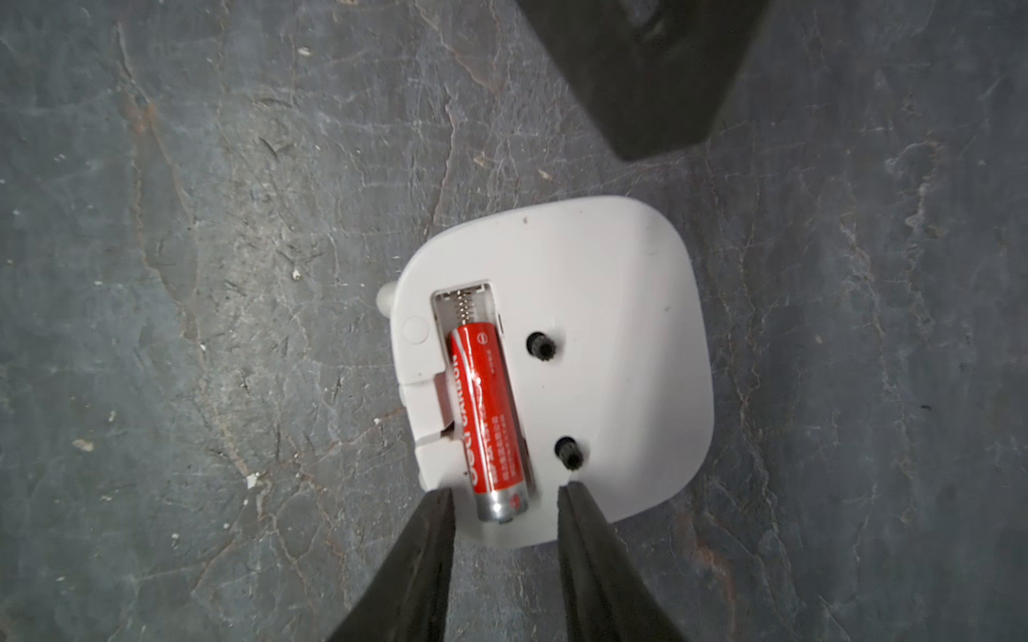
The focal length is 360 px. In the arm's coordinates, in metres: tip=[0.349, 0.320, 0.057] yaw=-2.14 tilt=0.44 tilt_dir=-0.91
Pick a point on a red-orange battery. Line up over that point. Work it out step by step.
Red-orange battery: pixel (490, 451)
Spot straight below the gripper: (506, 505)
Error right in the image ~ -0.004 m
Error up in the image ~ 0.014 m
Image right, in the arm's axes = (cos(yaw), sin(yaw)) = (cos(-2.14), sin(-2.14)) = (-0.539, -0.842)
Image up, in the arm's axes = (-sin(yaw), cos(yaw)) = (0.842, -0.539)
Move = error right * image right + error up * image up = -0.004 * (-0.539, -0.842) + 0.014 * (0.842, -0.539) = (0.014, -0.004) m
New position = tip + move = (0.349, 0.320) + (0.014, -0.004) = (0.363, 0.316) m
Distance to move = sqrt(0.014**2 + (-0.004)**2) = 0.015 m
Lined up to begin with (within 0.02 m)? 0.015 < 0.02, so yes
